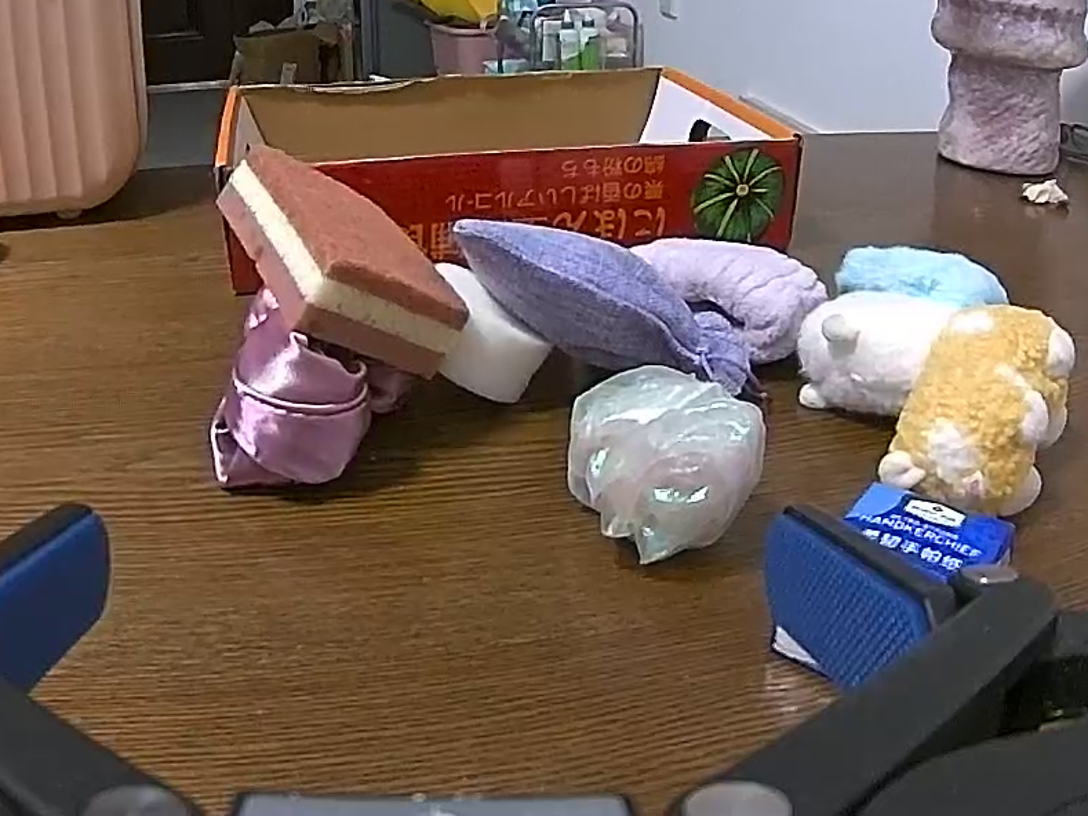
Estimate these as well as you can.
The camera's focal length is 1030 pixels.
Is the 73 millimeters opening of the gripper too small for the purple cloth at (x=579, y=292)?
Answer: no
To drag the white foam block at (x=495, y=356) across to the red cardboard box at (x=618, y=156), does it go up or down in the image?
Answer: up
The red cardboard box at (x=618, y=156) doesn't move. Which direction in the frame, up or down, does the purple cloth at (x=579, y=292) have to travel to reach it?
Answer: up
